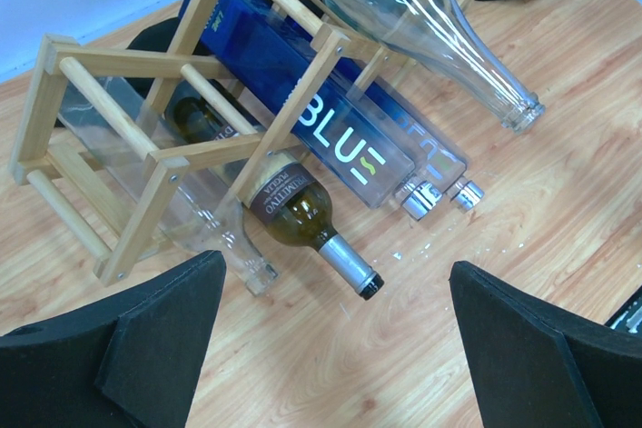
Someone directly in front of the camera, looking back at it, wants to face the silver cap @ 425,196. Should they turn right or left?
A) right
B) left
Answer: B
Suppose the image is mirrored so that its top and bottom trade places. Is the wine rack @ 45,162 then on the right or left side?
A) right
B) left
Answer: B
